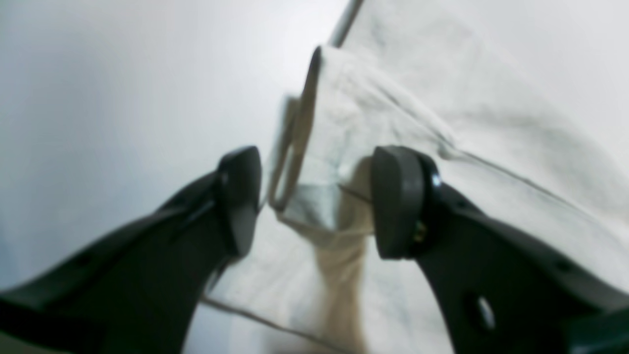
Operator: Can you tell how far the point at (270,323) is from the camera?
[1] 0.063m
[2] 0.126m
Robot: 2
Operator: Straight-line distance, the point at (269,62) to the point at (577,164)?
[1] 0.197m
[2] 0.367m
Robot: 1
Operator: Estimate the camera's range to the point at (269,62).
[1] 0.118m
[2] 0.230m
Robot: 1
